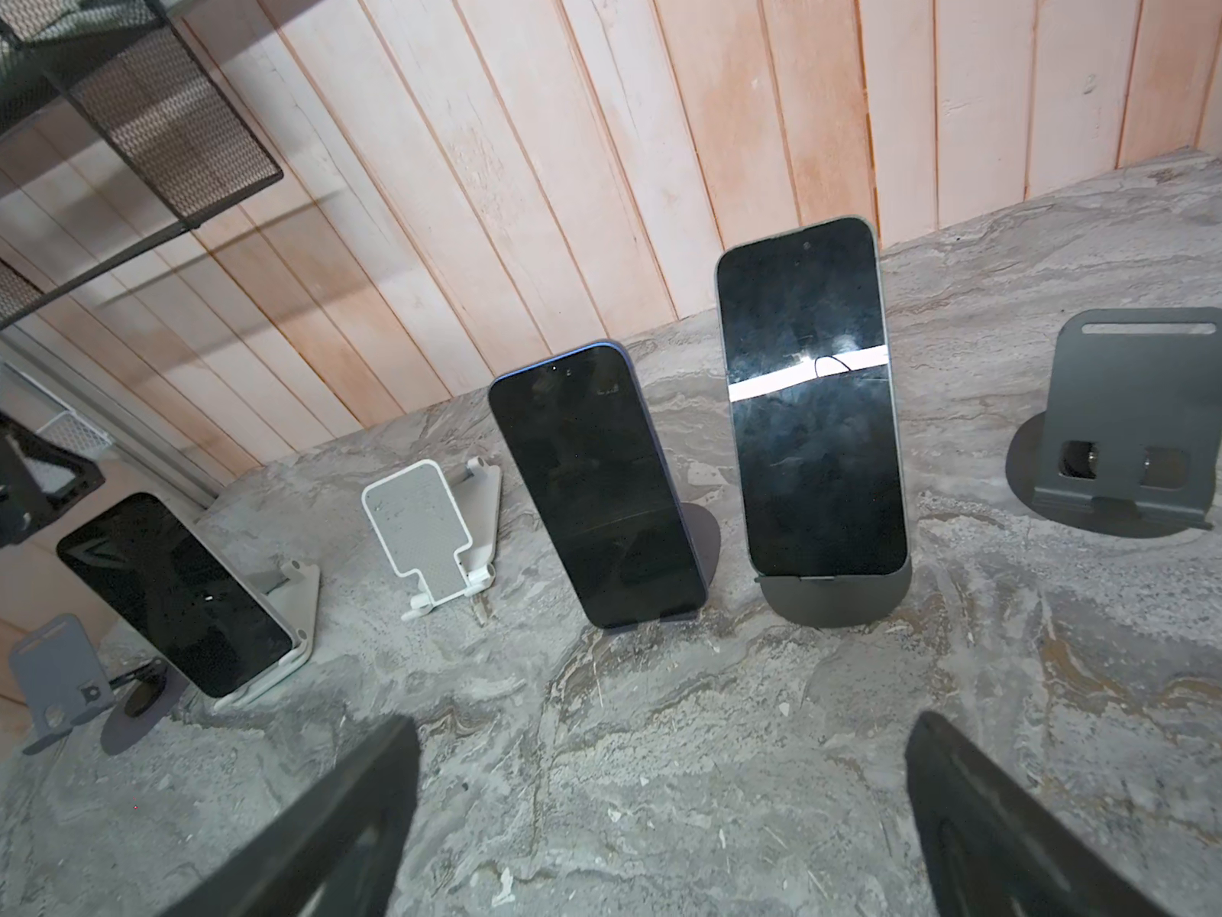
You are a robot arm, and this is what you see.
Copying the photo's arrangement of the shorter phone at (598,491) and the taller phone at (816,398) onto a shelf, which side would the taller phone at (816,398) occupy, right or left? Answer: right
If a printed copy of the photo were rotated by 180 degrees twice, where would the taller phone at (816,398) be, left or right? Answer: right
